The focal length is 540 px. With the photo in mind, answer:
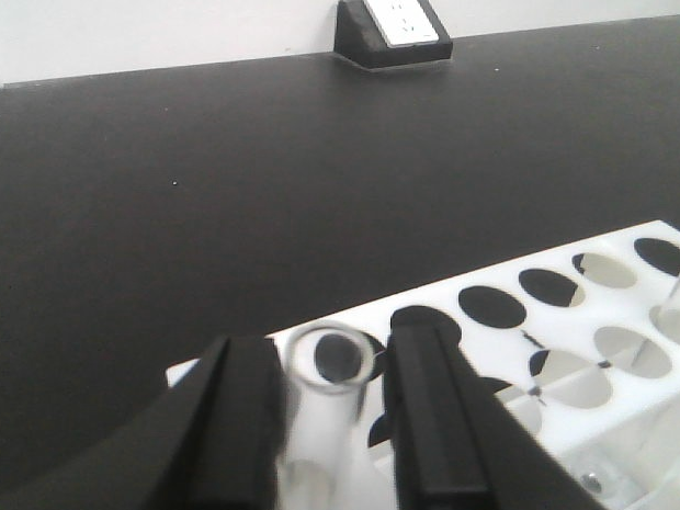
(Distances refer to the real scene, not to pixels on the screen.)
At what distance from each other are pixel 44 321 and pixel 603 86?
700 mm

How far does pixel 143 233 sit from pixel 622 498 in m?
0.307

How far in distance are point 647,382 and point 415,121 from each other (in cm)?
43.7

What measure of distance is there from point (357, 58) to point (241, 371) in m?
0.671

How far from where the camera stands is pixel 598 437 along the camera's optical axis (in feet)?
0.505

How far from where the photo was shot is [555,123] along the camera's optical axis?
0.590m

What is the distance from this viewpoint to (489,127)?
568mm

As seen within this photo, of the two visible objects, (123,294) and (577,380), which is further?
(123,294)

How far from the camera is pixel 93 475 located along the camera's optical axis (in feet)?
0.227

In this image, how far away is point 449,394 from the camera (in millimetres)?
93

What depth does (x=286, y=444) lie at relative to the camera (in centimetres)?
10.9

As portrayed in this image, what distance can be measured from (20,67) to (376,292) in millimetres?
479

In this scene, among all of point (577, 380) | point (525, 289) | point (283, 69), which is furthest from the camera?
point (283, 69)

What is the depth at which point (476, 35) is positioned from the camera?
878 millimetres

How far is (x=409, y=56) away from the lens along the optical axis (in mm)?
718

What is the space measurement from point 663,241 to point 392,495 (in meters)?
0.178

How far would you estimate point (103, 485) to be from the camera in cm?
6.7

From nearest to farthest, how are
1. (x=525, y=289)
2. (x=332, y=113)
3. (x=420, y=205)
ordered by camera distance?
(x=525, y=289), (x=420, y=205), (x=332, y=113)

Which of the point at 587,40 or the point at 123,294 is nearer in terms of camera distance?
the point at 123,294

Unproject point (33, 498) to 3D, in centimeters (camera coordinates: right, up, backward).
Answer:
(-3.6, -2.8, -6.4)

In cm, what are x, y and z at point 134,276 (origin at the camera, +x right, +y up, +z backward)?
(-12.5, -1.3, -33.0)

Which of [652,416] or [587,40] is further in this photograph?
[587,40]

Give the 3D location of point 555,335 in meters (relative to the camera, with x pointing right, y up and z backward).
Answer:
(0.071, -0.026, -0.181)
